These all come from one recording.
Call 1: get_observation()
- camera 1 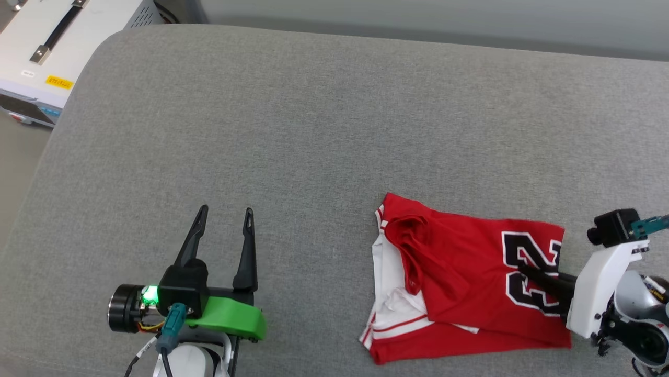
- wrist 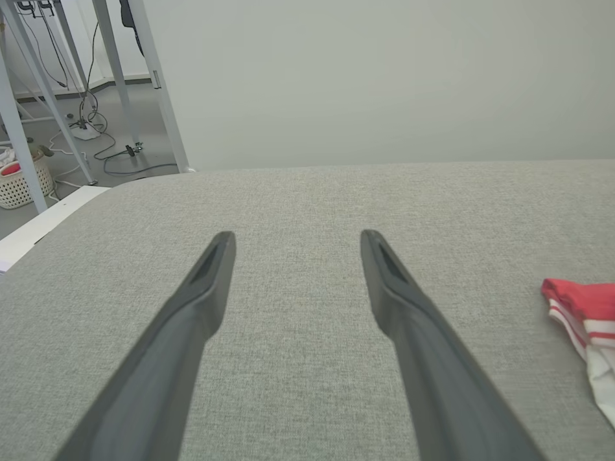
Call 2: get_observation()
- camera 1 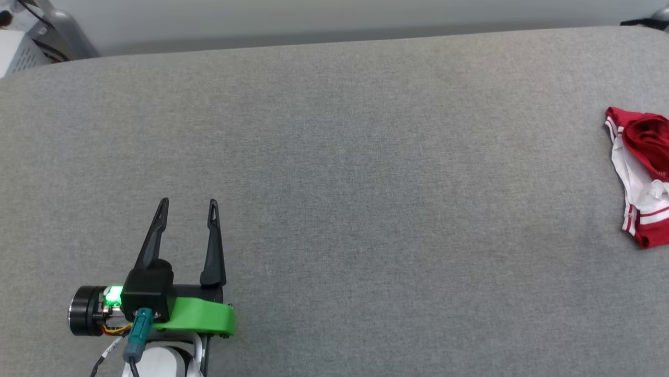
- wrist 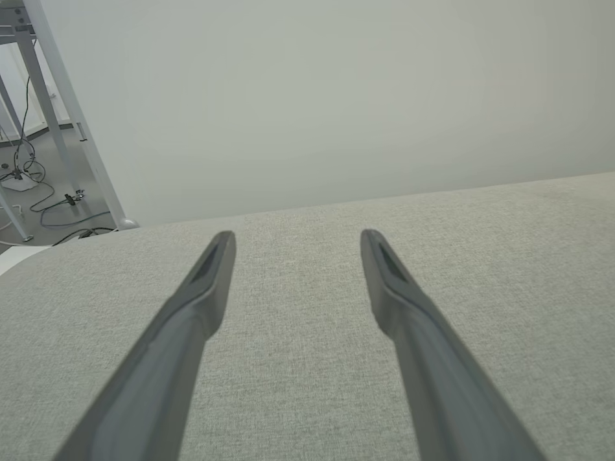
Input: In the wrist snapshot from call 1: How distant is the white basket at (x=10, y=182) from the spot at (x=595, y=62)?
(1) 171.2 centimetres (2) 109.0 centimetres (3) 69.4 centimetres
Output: 1
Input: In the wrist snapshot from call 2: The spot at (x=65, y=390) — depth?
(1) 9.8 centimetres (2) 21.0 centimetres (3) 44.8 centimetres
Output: 2
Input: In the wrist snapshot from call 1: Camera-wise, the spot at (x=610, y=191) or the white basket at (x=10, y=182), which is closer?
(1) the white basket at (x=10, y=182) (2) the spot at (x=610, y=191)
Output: 2
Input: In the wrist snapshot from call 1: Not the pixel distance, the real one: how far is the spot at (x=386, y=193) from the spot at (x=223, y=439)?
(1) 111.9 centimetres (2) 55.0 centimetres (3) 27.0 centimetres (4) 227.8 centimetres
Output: 3
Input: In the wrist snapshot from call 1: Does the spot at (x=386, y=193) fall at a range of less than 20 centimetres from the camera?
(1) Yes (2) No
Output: 2
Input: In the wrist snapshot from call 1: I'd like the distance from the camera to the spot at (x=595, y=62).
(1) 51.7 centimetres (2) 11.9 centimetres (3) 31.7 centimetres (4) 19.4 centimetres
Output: 1
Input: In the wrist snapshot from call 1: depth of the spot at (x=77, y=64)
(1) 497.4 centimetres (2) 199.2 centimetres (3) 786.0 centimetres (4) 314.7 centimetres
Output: 2
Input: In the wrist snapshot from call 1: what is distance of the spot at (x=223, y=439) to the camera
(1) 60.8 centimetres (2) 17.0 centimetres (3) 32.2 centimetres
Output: 2
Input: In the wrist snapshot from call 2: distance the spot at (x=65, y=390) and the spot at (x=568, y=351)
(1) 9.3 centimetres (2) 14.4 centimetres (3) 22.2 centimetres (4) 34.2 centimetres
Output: 4
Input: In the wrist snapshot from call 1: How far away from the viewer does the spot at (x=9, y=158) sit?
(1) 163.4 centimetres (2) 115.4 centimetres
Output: 2
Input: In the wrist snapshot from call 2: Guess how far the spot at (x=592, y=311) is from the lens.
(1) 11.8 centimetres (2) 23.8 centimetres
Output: 2
